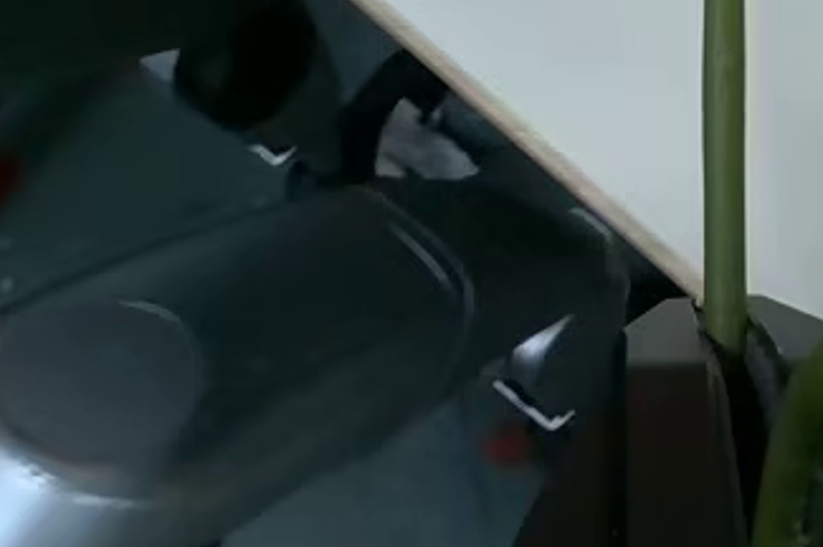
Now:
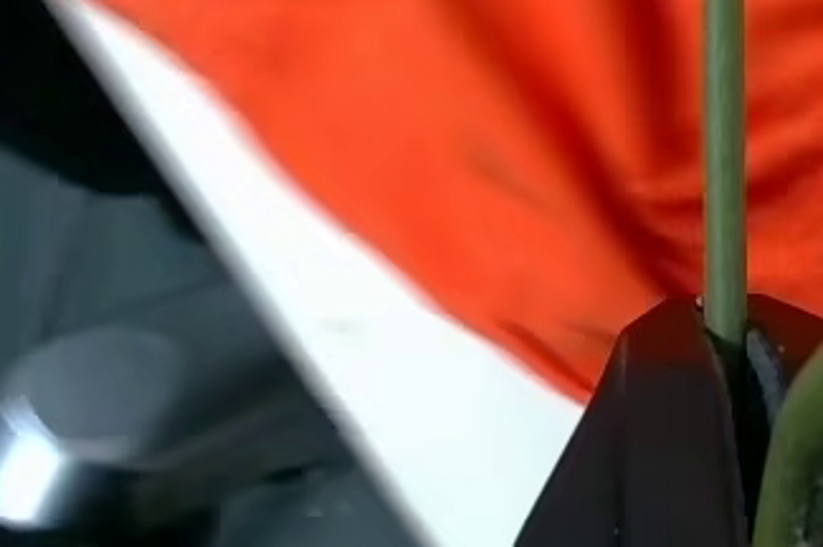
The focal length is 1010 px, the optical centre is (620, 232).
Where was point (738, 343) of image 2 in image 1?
on the gripper
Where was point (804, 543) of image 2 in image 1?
on the gripper
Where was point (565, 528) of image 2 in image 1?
on the gripper
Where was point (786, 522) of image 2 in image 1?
on the gripper
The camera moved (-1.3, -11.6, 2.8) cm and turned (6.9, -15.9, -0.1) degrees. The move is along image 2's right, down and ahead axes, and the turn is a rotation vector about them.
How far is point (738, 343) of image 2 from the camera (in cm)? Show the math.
In image 1: it moves with the camera, so can't triangulate
Estimated depth ~ 8.6 cm
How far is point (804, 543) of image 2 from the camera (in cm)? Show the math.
In image 1: it moves with the camera, so can't triangulate
Estimated depth ~ 6.1 cm
